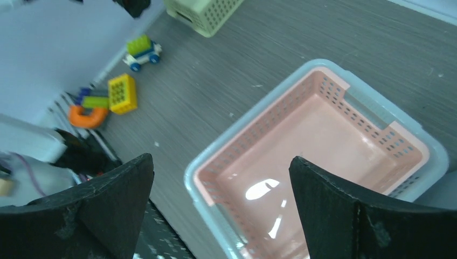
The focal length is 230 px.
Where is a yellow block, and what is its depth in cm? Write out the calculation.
Location: (121, 84)
Edges: (120, 76), (124, 113)
Size in the image = √((124 - 120)² + (113 - 76)²) = 37 px
Real size ≈ 10.8 cm
Distance from the camera = focal length × real size / size in the image = 230 × 10.8 / 37 = 67.1 cm
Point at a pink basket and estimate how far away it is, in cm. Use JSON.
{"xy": [310, 126], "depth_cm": 45.5}
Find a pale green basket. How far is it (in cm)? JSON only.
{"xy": [207, 13], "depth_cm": 59.0}
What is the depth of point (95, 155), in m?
0.595
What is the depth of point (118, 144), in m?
0.639
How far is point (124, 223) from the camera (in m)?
0.108
